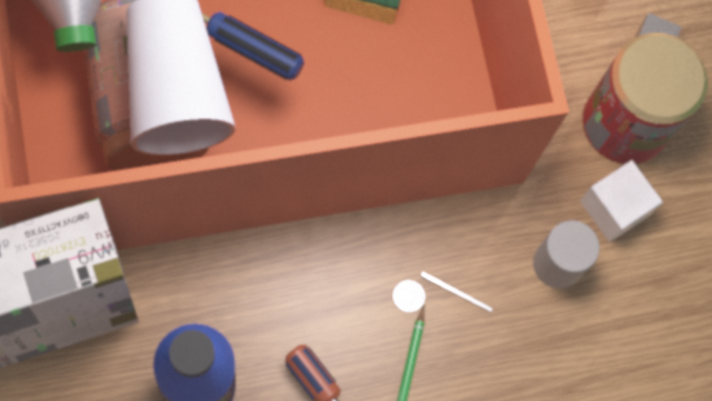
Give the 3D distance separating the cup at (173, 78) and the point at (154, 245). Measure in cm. 18
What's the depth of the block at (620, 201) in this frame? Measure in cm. 112
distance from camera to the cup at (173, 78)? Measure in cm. 100
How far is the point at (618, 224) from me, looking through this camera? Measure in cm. 112
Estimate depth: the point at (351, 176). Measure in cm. 105
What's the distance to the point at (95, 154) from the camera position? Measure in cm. 114
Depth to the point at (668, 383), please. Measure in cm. 112
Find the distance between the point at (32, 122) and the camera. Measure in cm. 114
